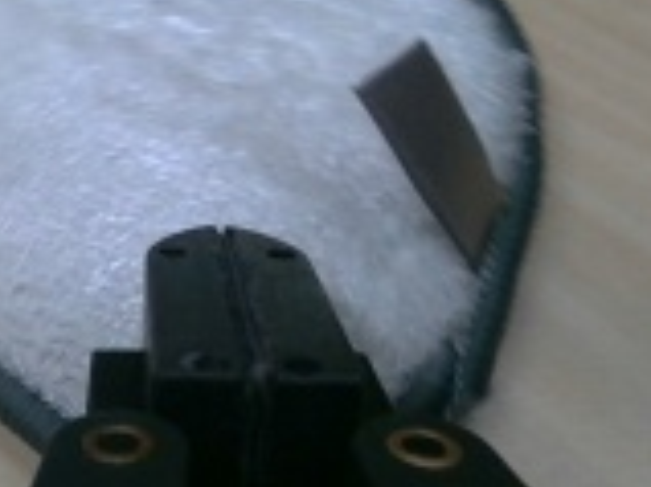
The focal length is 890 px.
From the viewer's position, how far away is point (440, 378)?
0.118 meters

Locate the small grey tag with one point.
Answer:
(431, 133)

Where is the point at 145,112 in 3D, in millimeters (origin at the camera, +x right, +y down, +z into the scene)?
(-27, -20, 130)

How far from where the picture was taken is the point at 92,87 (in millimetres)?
138

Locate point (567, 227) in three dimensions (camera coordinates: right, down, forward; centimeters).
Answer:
(3.4, -0.2, 14.1)

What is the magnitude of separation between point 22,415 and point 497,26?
0.098m

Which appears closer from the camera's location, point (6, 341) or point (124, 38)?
point (6, 341)

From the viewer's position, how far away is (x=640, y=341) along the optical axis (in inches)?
5.25

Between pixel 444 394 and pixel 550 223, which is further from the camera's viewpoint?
pixel 550 223

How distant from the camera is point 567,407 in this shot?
12.8cm

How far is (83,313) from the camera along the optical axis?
0.110 metres

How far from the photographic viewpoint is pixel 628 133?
15.0 centimetres

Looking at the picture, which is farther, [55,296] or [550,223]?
[550,223]

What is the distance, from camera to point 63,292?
0.114 m

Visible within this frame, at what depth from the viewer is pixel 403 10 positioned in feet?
0.502

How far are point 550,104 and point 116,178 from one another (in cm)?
7.2

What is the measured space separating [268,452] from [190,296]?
1.9 centimetres

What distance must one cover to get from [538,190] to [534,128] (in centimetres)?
1.1
